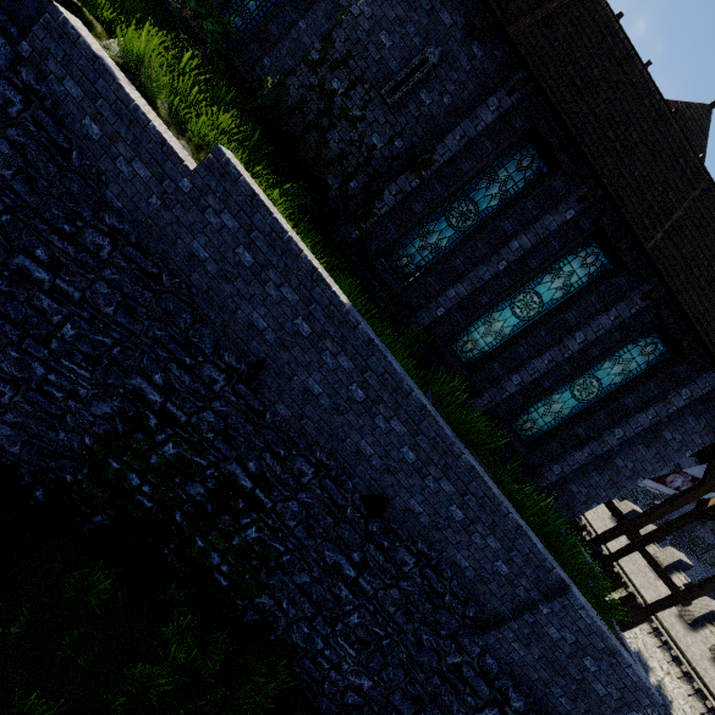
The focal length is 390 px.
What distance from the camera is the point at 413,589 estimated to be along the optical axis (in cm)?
760

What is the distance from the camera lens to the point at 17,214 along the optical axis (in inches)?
261

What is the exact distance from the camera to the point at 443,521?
7380 millimetres

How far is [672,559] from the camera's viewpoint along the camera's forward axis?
28.0m

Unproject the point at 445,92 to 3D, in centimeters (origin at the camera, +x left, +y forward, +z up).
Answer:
(-217, 973, 650)

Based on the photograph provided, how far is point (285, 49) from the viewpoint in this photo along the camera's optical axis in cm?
1240

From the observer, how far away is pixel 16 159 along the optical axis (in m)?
6.48

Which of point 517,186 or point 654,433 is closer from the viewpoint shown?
point 517,186

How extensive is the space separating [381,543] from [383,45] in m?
11.4

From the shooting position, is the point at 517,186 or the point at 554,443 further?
the point at 554,443

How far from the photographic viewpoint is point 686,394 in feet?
33.9

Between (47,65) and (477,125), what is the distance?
27.4 feet

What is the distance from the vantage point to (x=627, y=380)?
10.9 metres

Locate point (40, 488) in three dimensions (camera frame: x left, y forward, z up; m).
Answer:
(5.71, 7.13, -2.37)

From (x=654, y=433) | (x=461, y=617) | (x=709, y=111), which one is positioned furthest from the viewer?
(x=709, y=111)

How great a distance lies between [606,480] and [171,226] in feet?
43.1

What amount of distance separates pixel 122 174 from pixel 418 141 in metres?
6.90

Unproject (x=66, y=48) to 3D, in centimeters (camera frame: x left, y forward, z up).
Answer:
(443, 618, 471)

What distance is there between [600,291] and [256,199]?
8.91 m

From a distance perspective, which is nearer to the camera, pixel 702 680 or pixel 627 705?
pixel 627 705

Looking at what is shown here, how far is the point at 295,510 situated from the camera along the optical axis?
7.40 meters

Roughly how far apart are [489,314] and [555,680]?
844 centimetres

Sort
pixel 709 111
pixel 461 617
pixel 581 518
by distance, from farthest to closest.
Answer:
pixel 581 518
pixel 709 111
pixel 461 617
